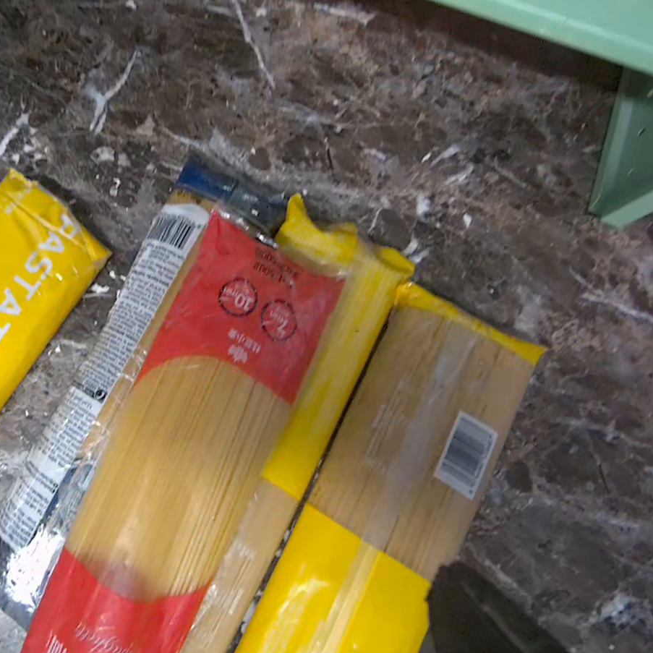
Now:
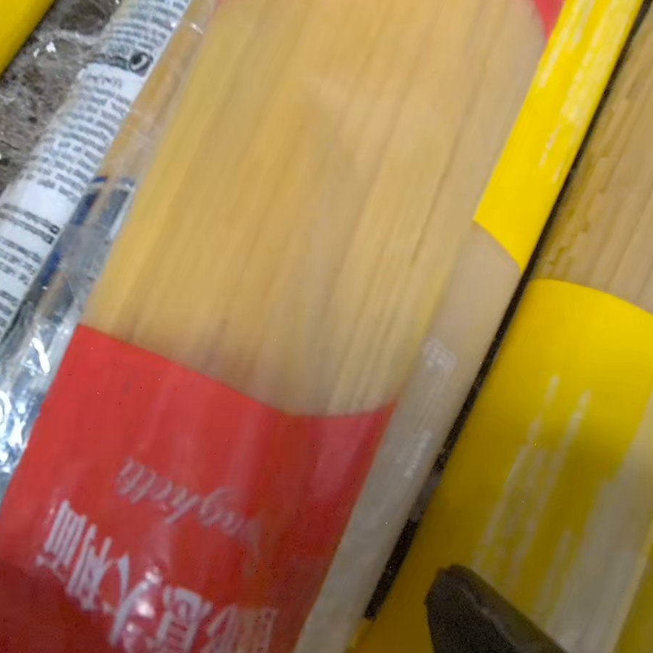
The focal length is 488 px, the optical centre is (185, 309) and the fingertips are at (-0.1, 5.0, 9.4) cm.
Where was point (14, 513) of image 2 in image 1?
[33, 640]
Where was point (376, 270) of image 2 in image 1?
[195, 527]
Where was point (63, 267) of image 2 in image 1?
[58, 506]
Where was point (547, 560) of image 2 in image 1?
out of view
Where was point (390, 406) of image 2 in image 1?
[203, 588]
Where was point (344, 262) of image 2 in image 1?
[179, 525]
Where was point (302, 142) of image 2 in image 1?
[161, 472]
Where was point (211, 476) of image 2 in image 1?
[111, 630]
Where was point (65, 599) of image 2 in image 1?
out of view
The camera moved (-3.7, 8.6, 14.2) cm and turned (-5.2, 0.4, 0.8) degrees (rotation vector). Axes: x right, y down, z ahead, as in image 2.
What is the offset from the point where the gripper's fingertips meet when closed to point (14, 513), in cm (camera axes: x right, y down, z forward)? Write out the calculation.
Same point in image 1: (33, 640)
Lens distortion: small, but non-square pixels can throw off triangulation
Depth by eye ≈ 9.7 cm
Right of the camera ≈ -3.4 cm
Down from the camera ≈ 3.8 cm
Offset = (right, down, depth) − fingertips = (-3.4, 3.8, 9.7) − (-0.1, 5.0, 9.4) = (-3.3, -1.2, 0.3) cm
If I closed now, would that point be between the fingertips? maybe
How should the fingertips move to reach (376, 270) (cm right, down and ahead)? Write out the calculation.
Same point in image 1: (195, 527)
Lens distortion: small, but non-square pixels can throw off triangulation
Depth by eye ≈ 10.1 cm
Right of the camera = (x − centre x) × depth ÷ focal length = (376 − 185) × 10.1 ÷ 488 = 4.0 cm
Down from the camera = (y − centre y) × depth ÷ focal length = (270 − 309) × 10.1 ÷ 488 = -0.8 cm
Offset = (right, down, depth) − fingertips = (4.0, -0.8, 10.1) − (-0.1, 5.0, 9.4) = (4.1, -5.8, 0.7) cm
If I closed now, would that point be between the fingertips? no
